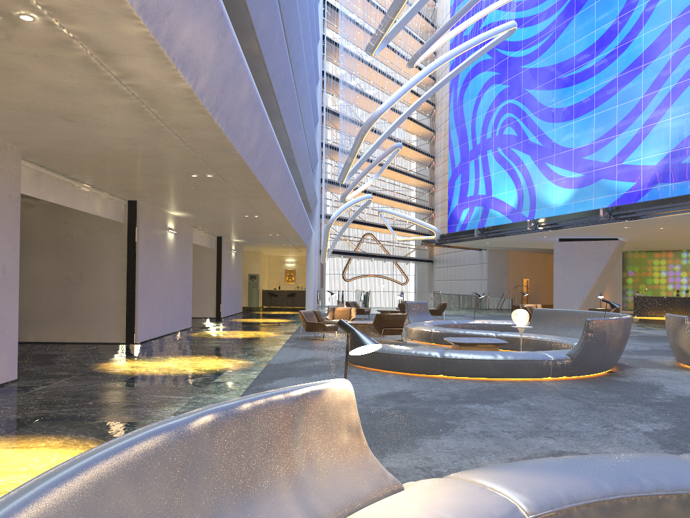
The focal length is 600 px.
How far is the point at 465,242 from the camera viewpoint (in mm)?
37849

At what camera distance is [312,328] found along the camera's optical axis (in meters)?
15.9

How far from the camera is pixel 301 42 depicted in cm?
1918

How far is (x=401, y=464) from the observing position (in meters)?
4.95

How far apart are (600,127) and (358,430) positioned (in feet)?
89.8

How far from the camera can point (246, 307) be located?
36.9m

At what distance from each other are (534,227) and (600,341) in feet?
65.2

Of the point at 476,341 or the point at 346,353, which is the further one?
the point at 476,341

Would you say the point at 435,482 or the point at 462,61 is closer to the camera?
the point at 435,482

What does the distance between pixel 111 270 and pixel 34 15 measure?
10.5 meters

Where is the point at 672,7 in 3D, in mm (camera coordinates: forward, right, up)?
(23186, 12701, 10563)

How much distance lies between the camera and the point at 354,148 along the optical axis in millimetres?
23804

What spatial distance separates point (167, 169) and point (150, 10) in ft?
20.0

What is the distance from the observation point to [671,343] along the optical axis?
11664 millimetres

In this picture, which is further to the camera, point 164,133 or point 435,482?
point 164,133

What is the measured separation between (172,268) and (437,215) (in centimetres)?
4332

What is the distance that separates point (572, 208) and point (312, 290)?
522 inches

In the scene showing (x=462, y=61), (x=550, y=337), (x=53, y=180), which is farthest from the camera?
(x=462, y=61)

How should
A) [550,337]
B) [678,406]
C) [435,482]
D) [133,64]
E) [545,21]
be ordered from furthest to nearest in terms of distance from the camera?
[545,21] → [550,337] → [678,406] → [133,64] → [435,482]

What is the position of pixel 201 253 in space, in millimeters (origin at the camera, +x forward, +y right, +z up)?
(25133, -6054, 1100)

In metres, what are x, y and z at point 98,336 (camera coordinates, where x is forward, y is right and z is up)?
(14.29, -5.91, -1.37)

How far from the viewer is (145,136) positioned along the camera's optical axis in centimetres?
809

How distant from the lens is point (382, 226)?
1995 inches
